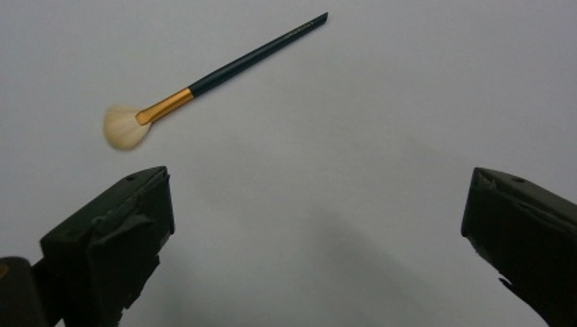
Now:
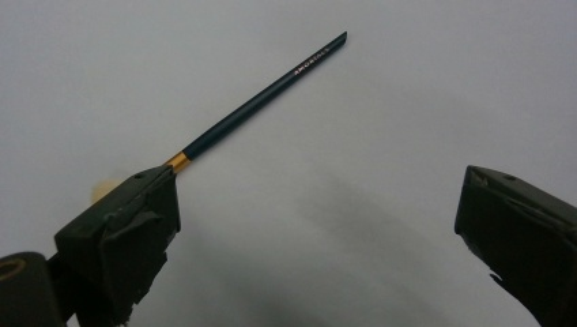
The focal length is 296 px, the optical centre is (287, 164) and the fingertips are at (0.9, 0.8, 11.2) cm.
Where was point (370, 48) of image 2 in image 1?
[346, 25]
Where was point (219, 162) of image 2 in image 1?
[217, 102]
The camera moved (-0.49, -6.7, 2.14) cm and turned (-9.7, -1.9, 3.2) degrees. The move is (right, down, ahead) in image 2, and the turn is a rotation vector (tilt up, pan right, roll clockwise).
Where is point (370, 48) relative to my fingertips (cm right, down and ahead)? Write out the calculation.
Same point in image 1: (346, 25)
Lens distortion: small
Corrected for the turn = (346, 25) rotated by (9.7, 1.9, -3.2) degrees = (353, -47)
Disparity in y = -47 − 48 = -95 px
Pixels from centre = -47 − 164 = -211 px
Depth = (focal length × move down − pixels from centre × move ahead) / disparity = (296 × (-6.7) − (-211) × 2.14) / (-95) = (-1983.2 − (-451.54)) / (-95) = -1531.66 / (-95) = 16.1 cm
Right of the camera = (x − centre x) × depth / focal length = (370 − 287) × 16.1 / 296 = 4.5 cm
Down from the camera = (y − centre y) × depth / focal length = (48 − 164) × 16.1 / 296 = -6.3 cm
From the fingertips = (right, down, depth) − fingertips = (4.5, -6.3, 16.1) − (0.9, 0.8, 11.2) = (3.6, -7.1, 4.9) cm
Would the fingertips close on that exact spot? no
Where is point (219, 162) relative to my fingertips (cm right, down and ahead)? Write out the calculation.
Same point in image 1: (217, 102)
Lens distortion: small
Corrected for the turn = (217, 102) rotated by (9.7, 1.9, -3.2) degrees = (219, 52)
Disparity in y = 52 − 162 = -110 px
Pixels from centre = 52 − 164 = -112 px
Depth = (focal length × move down − pixels from centre × move ahead) / disparity = (296 × (-6.7) − (-112) × 2.14) / (-110) = (-1983.2 − (-239.68)) / (-110) = -1743.52 / (-110) = 15.9 cm
Right of the camera = (x − centre x) × depth / focal length = (219 − 287) × 15.9 / 296 = -3.7 cm
Down from the camera = (y − centre y) × depth / focal length = (162 − 164) × 15.9 / 296 = -0.1 cm
From the fingertips = (right, down, depth) − fingertips = (-3.7, -0.1, 15.9) − (0.9, 0.8, 11.2) = (-4.6, -0.9, 4.7) cm
Would the fingertips close on that exact spot? no
